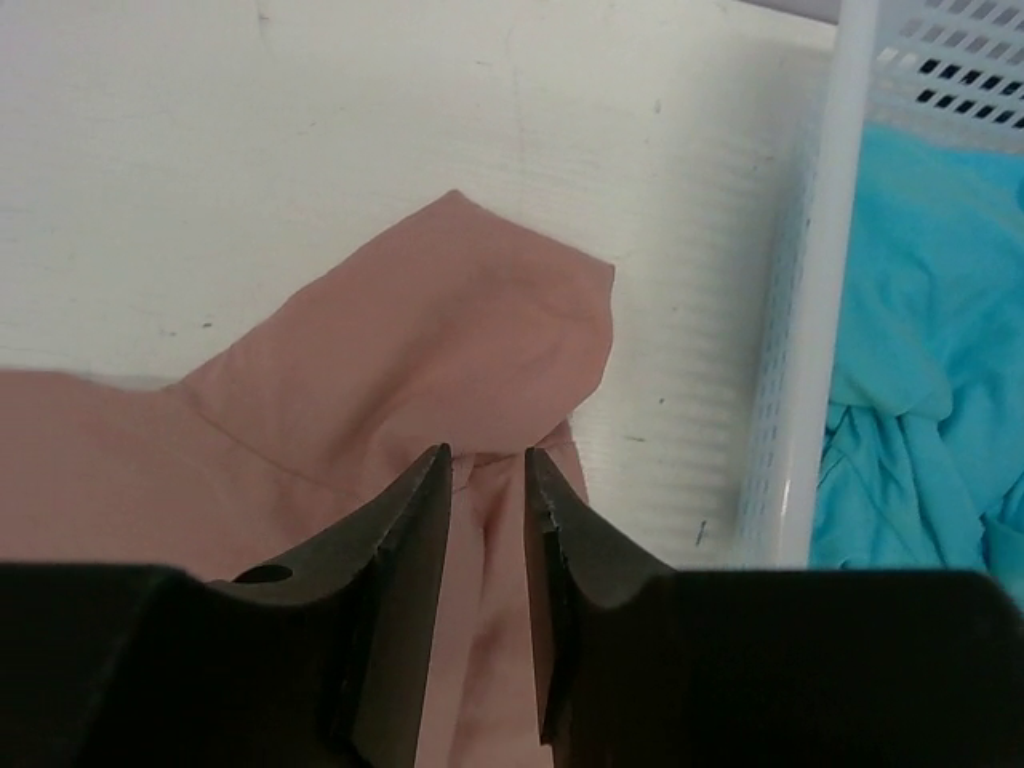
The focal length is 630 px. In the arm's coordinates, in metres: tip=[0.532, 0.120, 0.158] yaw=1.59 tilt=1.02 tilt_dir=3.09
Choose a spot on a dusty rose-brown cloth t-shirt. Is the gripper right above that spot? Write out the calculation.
Dusty rose-brown cloth t-shirt: at (460, 332)
Spot straight below the gripper: (467, 469)
Gap right in the image ≈ -0.005 m
Gap up in the image ≈ 0.060 m
Image right, in the arm's axes = (cos(yaw), sin(yaw)) = (cos(1.59), sin(1.59)) = (-0.019, 1.000)
Image up, in the arm's axes = (-sin(yaw), cos(yaw)) = (-1.000, -0.019)
Move = gap right · image right + gap up · image up = -0.005 · (-0.019, 1.000) + 0.060 · (-1.000, -0.019) = (-0.060, -0.006) m
New position = tip + move = (0.532, 0.120) + (-0.060, -0.006) = (0.472, 0.114) m
Distance to move = √((-0.060)² + (-0.006)²) = 0.060 m
Lined up (within 0.02 m)? 0.060 ≥ 0.02, so no
